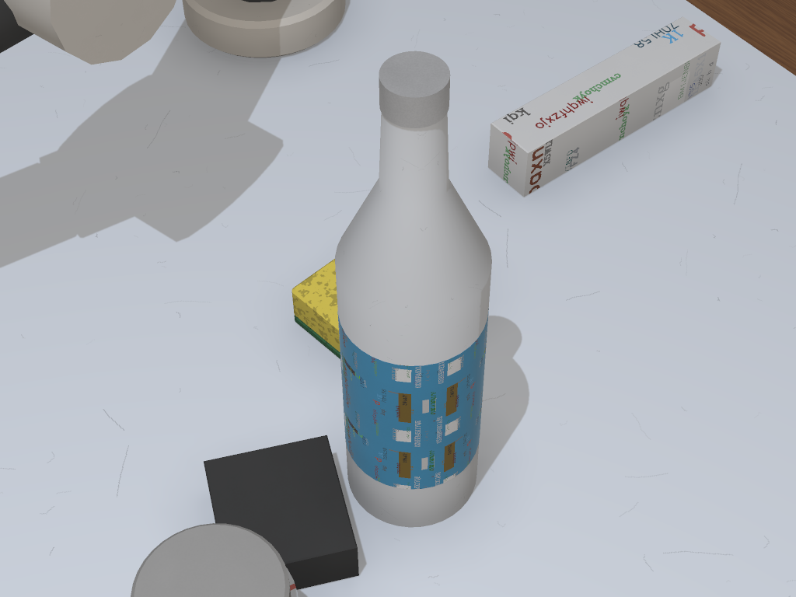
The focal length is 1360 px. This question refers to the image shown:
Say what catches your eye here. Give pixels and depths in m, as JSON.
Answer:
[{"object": "bottle", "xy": [413, 312], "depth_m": 0.631}]

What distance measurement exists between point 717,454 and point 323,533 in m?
0.24

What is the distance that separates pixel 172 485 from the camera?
31.22 inches

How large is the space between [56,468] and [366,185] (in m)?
0.30

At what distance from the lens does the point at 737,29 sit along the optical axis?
8.406 feet

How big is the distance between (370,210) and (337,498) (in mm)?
198

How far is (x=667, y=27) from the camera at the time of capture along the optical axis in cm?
99.8

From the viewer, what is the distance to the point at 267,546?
65.6 centimetres

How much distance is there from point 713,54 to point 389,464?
0.44 m

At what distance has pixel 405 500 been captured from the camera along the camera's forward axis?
2.471ft

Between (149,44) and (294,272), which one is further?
(149,44)

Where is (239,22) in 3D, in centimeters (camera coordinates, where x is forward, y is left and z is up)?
(101.9, 11.9, 20.7)

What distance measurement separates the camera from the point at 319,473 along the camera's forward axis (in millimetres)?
760

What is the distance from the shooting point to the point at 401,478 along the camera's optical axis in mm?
736

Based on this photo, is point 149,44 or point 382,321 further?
point 149,44

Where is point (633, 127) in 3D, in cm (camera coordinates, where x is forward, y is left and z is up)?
(98.3, -17.1, 12.4)

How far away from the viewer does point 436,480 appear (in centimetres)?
74.1

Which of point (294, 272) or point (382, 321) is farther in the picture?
point (294, 272)
